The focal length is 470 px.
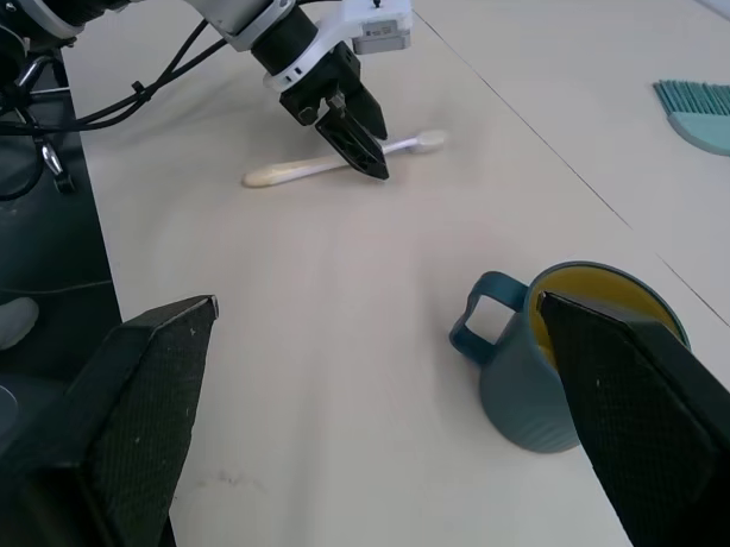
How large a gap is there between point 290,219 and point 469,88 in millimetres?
252

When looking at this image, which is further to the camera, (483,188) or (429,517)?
(483,188)

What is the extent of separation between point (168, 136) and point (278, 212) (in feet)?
0.460

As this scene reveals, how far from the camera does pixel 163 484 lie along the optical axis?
0.236 feet

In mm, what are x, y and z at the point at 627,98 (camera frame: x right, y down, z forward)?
(289, -193, 512)

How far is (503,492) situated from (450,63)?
16.71 inches

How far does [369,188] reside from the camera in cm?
37.9

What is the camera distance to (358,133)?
0.368 m

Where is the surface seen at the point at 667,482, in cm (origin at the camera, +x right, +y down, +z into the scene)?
(4.1, 2.9, 6.4)

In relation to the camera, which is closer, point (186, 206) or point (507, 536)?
point (507, 536)

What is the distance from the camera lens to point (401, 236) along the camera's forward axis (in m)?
0.353

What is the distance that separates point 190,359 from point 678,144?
0.533 metres

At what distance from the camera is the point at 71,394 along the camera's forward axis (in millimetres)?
61

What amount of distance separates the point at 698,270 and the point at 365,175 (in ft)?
0.894

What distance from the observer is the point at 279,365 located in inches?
11.37

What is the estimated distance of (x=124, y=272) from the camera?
32.7 cm

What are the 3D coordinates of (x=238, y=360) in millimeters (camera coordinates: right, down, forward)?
(-78, 54, 288)

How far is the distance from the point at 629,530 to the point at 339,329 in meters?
0.239

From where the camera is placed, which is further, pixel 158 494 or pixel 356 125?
pixel 356 125

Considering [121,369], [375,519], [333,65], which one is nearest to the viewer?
[121,369]

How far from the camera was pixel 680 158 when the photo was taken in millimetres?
451

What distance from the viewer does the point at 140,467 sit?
0.215 ft

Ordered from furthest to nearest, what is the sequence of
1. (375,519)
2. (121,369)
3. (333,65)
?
(333,65), (375,519), (121,369)
